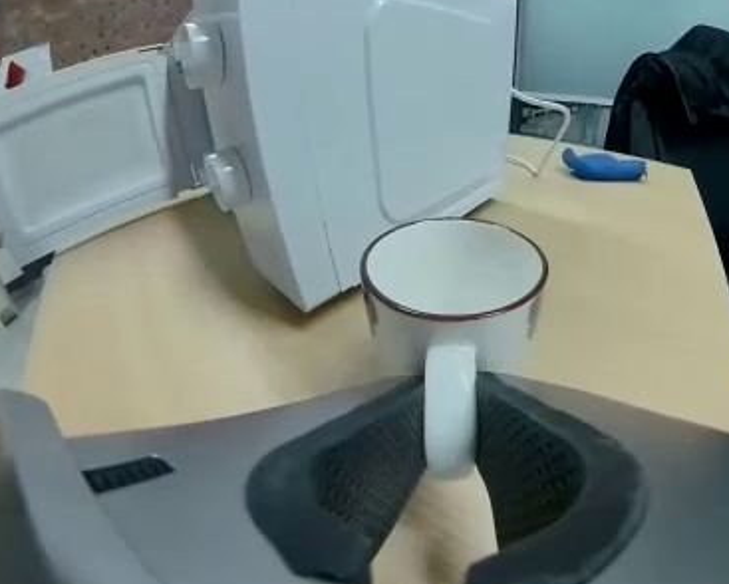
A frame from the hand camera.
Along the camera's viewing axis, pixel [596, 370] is 0.152 metres out.
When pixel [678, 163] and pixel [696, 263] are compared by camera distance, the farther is pixel [678, 163].
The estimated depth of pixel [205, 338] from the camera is 0.241 metres.
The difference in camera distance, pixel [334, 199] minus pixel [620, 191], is -0.127 metres.
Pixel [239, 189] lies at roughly 0.189 metres from the camera.
